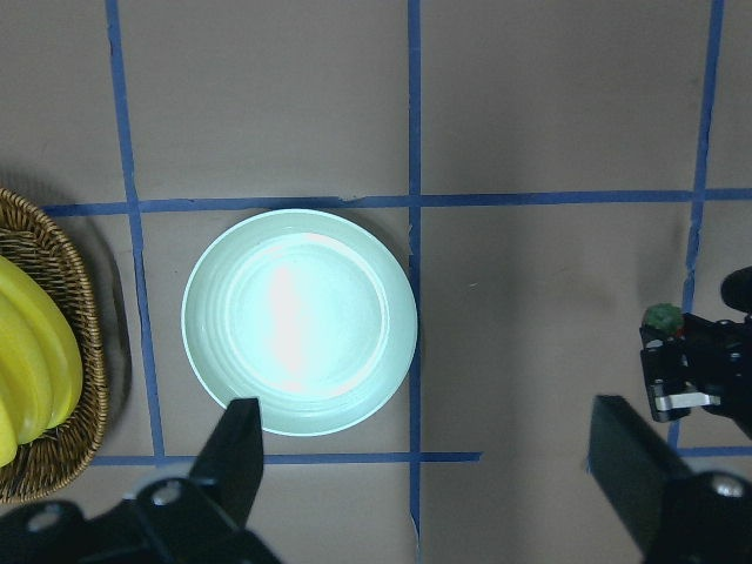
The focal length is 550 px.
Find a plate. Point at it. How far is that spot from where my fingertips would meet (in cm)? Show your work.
Where the fingertips would meet: at (424, 413), depth ≈ 15.9 cm
Plate: at (299, 320), depth ≈ 48.0 cm
Forward = object depth − fingertip depth = 48.0 − 15.9 = 32.1 cm
Right of the fingertips ≈ -8.7 cm
Down from the fingertips ≈ -0.3 cm
Straight-line distance = √(forward² + right² + down²) = √(32.1² + (-8.7)² + (-0.3)²) = 33.3 cm
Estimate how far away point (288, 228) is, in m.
0.457
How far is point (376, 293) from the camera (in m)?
0.472
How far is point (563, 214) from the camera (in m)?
0.467
